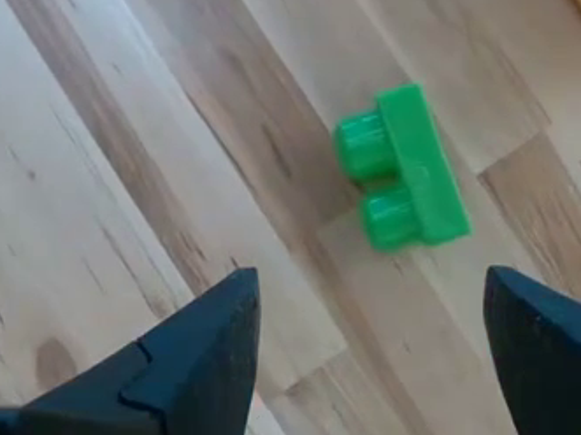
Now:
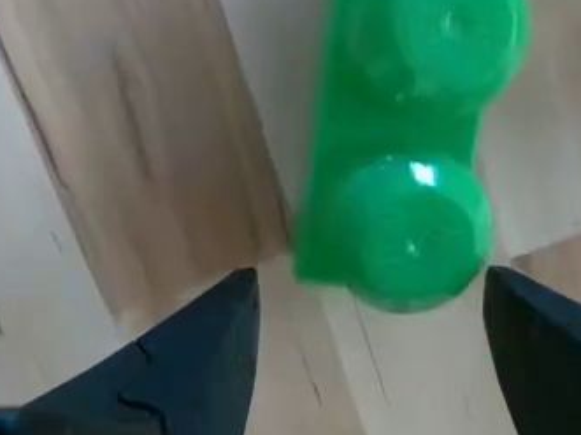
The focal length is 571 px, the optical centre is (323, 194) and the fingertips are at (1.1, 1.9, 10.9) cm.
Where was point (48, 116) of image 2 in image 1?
[237, 156]
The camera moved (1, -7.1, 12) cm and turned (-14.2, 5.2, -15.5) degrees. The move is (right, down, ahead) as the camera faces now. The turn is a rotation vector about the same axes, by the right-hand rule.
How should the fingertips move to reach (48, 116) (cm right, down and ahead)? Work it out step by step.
In image 1: (237, 156)
Lens distortion: small
Without the rotation = (237, 156) rotated by (14.2, -5.2, 15.5) degrees = (212, -23)
Parallax in x = 212 - 48 = 164 px
Pixels from centre = 212 - 323 = -111 px
Depth = (focal length * move right - pixels from centre * move ahead) / parallax = (571 * 1 - (-111) * 12) / 164 = (571 - (-1332)) / 164 = 1903 / 164 = 11.6 cm
Right of the camera = (x - centre x) * depth / focal length = (48 - 323) * 11.6 / 571 = -5.6 cm
Down from the camera = (y - centre y) * depth / focal length = (116 - 194) * 11.6 / 571 = -1.6 cm
Offset = (right, down, depth) - fingertips = (-5.6, -1.6, 11.6) - (1.1, 1.9, 10.9) = (-6.7, -3.5, 0.7) cm
Would the fingertips close on that exact spot? no
